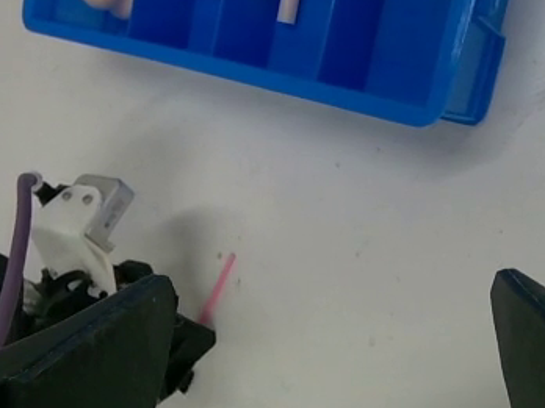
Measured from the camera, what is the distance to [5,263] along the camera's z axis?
13.35 inches

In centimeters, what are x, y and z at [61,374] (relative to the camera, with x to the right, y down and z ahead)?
(-3.1, 2.6, 9.7)

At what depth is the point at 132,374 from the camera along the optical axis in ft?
0.409

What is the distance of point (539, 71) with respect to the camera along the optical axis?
0.339m

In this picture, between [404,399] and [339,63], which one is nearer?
[339,63]

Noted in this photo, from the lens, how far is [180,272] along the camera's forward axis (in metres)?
0.516

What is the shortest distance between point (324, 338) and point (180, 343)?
0.109 meters

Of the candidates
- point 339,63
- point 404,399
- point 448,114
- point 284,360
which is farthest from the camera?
point 284,360

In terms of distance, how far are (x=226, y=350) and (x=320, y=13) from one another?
0.264 meters

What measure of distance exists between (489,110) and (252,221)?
0.638ft

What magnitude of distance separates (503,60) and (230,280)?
0.258 metres

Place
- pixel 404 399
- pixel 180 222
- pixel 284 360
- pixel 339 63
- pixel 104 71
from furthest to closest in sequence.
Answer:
1. pixel 104 71
2. pixel 180 222
3. pixel 284 360
4. pixel 404 399
5. pixel 339 63

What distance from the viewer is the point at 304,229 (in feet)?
1.451

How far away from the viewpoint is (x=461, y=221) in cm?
37.3

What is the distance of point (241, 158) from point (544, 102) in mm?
224

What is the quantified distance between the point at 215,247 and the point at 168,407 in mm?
149

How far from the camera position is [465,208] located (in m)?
0.370

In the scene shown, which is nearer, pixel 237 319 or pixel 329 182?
pixel 329 182

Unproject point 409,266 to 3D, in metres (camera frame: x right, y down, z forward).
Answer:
(0.089, 0.041, 0.395)

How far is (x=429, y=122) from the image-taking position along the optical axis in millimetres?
295

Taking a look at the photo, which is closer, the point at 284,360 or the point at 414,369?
the point at 414,369

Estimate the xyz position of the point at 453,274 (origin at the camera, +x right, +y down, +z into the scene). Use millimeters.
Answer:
(113, 44, 377)

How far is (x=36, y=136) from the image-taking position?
620mm
